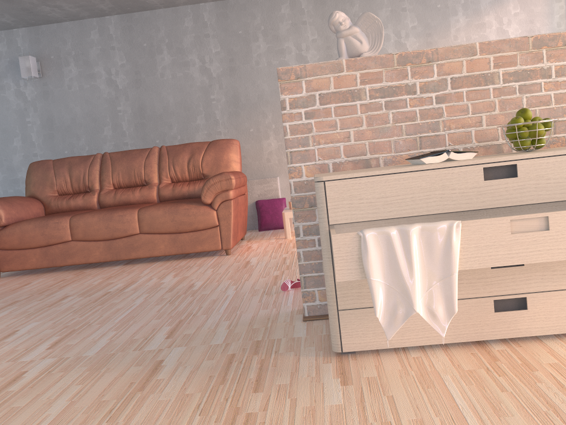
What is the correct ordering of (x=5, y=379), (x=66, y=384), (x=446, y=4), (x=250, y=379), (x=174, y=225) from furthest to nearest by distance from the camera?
(x=446, y=4) → (x=174, y=225) → (x=5, y=379) → (x=66, y=384) → (x=250, y=379)

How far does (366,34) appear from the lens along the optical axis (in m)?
2.20

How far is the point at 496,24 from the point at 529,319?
4.68 m

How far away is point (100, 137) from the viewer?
234 inches

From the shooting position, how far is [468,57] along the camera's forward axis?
2121 mm

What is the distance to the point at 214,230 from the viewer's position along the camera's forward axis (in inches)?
165

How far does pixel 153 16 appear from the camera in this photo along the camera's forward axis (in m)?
5.79

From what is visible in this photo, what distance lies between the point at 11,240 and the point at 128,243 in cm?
95

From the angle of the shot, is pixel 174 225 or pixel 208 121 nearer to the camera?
pixel 174 225

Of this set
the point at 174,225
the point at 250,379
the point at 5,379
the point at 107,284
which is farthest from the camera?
the point at 174,225

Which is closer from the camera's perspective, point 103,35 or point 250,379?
point 250,379

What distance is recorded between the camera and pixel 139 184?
194 inches

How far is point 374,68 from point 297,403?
1.33 m

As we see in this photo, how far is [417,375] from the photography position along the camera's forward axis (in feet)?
5.25

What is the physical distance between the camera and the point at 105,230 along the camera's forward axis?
13.9ft

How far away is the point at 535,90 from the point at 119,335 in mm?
2011

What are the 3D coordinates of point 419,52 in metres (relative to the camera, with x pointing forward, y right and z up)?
(2.13, 0.54, 0.63)

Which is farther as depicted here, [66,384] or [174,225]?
[174,225]

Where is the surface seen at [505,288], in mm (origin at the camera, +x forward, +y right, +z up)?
(1745, 723, -245)

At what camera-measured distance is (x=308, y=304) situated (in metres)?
2.26

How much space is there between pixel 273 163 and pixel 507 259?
175 inches

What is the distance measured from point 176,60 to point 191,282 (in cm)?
330

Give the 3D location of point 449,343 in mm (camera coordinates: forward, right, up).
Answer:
(1775, 549, -431)
